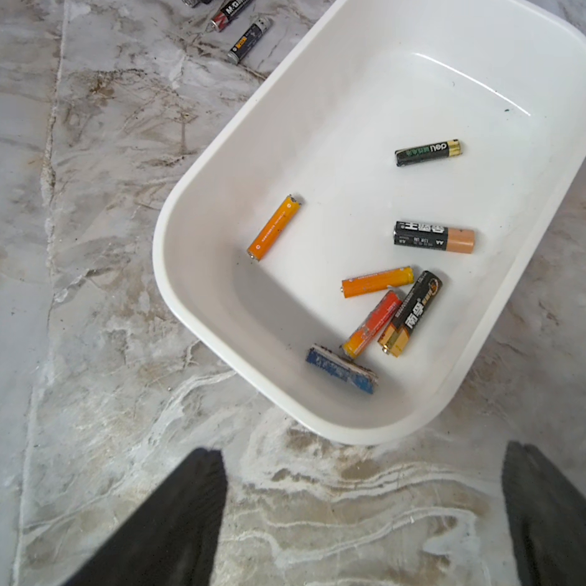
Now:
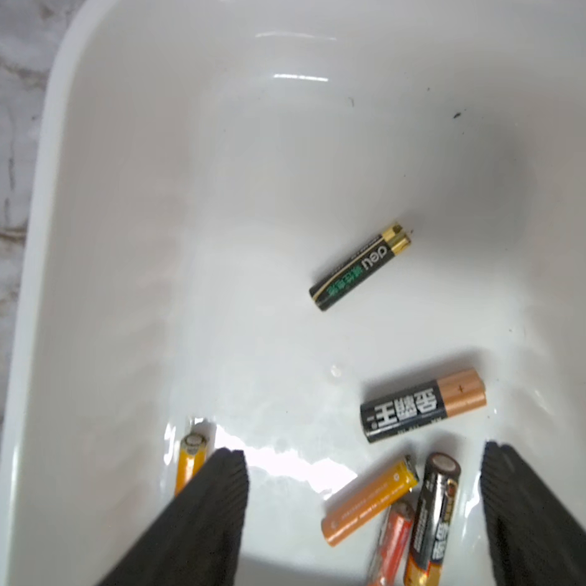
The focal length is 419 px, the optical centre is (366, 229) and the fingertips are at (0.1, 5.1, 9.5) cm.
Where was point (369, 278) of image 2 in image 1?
[431, 161]
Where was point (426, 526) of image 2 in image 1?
[408, 304]
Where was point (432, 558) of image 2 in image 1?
[405, 324]
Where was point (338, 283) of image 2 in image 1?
[413, 151]
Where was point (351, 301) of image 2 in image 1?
[416, 170]
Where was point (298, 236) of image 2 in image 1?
[396, 131]
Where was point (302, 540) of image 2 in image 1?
[322, 290]
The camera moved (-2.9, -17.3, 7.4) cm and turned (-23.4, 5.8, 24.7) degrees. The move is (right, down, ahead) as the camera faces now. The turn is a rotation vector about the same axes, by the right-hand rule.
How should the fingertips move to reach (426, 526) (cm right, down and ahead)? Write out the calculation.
Match in image 1: (408, 304)
Lens distortion: small
Corrected for the turn = (408, 304) rotated by (23.4, -5.8, -24.7) degrees = (357, 120)
Parallax in y = 120 - 526 = -406 px
Pixels from centre = 120 - 229 = -109 px
Depth = (focal length × move down - pixels from centre × move ahead) / parallax = (419 × (-17.3) - (-109) × 7.4) / (-406) = (-7248.7 - (-806.6)) / (-406) = -6442.1 / (-406) = 15.9 cm
Right of the camera ≈ 2.3 cm
Down from the camera ≈ 10.5 cm
Offset = (right, down, depth) - fingertips = (2.3, 10.5, 15.9) - (0.1, 5.1, 9.5) = (2.2, 5.4, 6.4) cm
Between the fingers? no
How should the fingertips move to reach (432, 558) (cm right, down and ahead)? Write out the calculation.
Match in image 1: (405, 324)
Lens distortion: small
Corrected for the turn = (405, 324) rotated by (23.4, -5.8, -24.7) degrees = (362, 140)
Parallax in y = 140 - 558 = -418 px
Pixels from centre = 140 - 229 = -89 px
Depth = (focal length × move down - pixels from centre × move ahead) / parallax = (419 × (-17.3) - (-89) × 7.4) / (-418) = (-7248.7 - (-658.6)) / (-418) = -6590.1 / (-418) = 15.8 cm
Right of the camera ≈ 2.5 cm
Down from the camera ≈ 11.6 cm
Offset = (right, down, depth) - fingertips = (2.5, 11.6, 15.8) - (0.1, 5.1, 9.5) = (2.4, 6.5, 6.3) cm
Between the fingers? no
